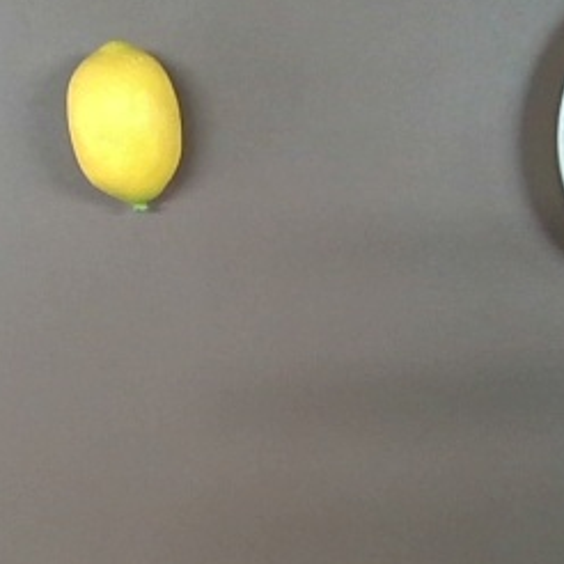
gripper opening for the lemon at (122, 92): 2.4 in
